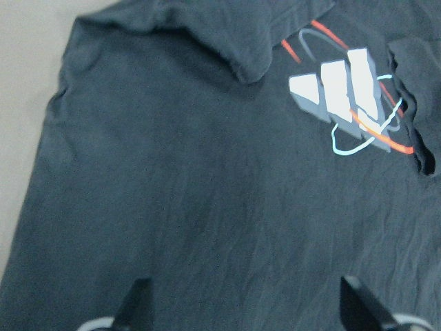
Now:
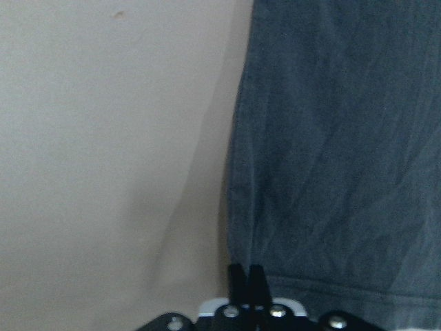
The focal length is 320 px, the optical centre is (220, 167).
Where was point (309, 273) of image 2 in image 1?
out of view
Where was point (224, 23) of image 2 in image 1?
out of view
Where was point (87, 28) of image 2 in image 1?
out of view
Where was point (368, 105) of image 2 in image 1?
out of view
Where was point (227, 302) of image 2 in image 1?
on the gripper
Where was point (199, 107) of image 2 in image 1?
out of view
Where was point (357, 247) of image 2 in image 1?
out of view
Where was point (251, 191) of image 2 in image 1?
out of view
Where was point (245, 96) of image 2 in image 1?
out of view
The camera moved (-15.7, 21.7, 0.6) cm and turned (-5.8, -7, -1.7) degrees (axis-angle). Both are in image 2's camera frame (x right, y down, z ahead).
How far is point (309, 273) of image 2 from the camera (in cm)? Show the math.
Match in image 1: out of view, so can't triangulate
Depth ≈ 18.0 cm
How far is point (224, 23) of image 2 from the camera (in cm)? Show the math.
Match in image 1: out of view, so can't triangulate
Depth ≈ 16.9 cm
